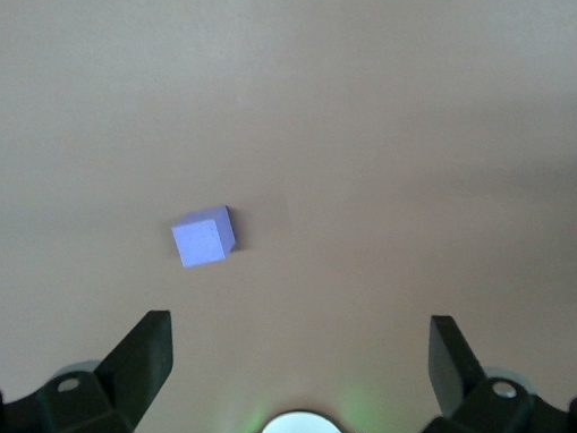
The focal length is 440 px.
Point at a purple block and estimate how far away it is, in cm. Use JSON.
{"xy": [203, 234], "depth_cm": 58.9}
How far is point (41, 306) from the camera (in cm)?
69.2
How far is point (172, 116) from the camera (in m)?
0.613
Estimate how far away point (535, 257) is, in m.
0.639
